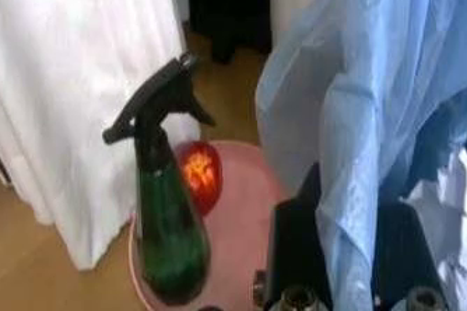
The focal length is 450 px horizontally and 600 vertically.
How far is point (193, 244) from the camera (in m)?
0.487
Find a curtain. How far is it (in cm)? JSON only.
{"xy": [37, 20], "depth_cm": 38.5}
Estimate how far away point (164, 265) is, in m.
0.479
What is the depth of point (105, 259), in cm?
54.9
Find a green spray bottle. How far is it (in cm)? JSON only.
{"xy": [168, 219], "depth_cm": 45.1}
